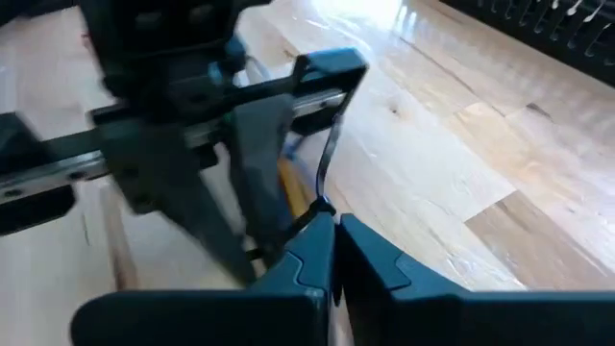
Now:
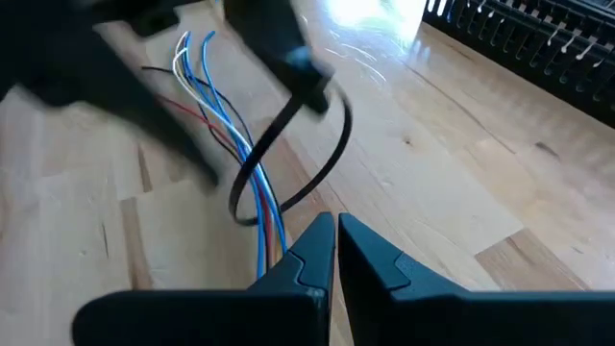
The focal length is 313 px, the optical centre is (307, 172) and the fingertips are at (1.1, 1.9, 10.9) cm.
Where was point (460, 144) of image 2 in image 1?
[449, 110]
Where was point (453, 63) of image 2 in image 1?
[440, 28]
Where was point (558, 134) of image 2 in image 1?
[551, 93]
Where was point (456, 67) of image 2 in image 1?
[445, 32]
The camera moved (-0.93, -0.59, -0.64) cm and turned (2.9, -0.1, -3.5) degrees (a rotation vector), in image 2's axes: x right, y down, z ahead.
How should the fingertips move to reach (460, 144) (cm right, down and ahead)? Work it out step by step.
Same point in image 1: (449, 110)
Lens distortion: small
With the camera's turn undone = (449, 110) rotated by (-2.9, 0.1, 3.5) degrees = (452, 135)
Disparity in y = 135 − 144 = -9 px, too small to triangulate
Depth by eye ≈ 23.0 cm
Right of the camera = (x − centre x) × depth ÷ focal length = (460 − 307) × 23.0 ÷ 313 = 11.2 cm
Down from the camera = (y − centre y) × depth ÷ focal length = (144 − 172) × 23.0 ÷ 313 = -2.1 cm
Offset = (right, down, depth) − fingertips = (11.2, -2.1, 23.0) − (1.1, 1.9, 10.9) = (10.1, -4.0, 12.1) cm
Between the fingers? no
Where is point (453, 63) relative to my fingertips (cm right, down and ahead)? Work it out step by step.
Same point in image 1: (440, 28)
Lens distortion: small
With the camera's turn undone = (440, 28) rotated by (-2.9, 0.1, 3.5) degrees = (446, 55)
Disparity in y = 55 − 63 = -8 px, too small to triangulate
Depth by eye ≈ 29.9 cm
Right of the camera = (x − centre x) × depth ÷ focal length = (453 − 307) × 29.9 ÷ 313 = 13.9 cm
Down from the camera = (y − centre y) × depth ÷ focal length = (63 − 172) × 29.9 ÷ 313 = -10.4 cm
Offset = (right, down, depth) − fingertips = (13.9, -10.4, 29.9) − (1.1, 1.9, 10.9) = (12.8, -12.3, 19.0) cm
Between the fingers? no
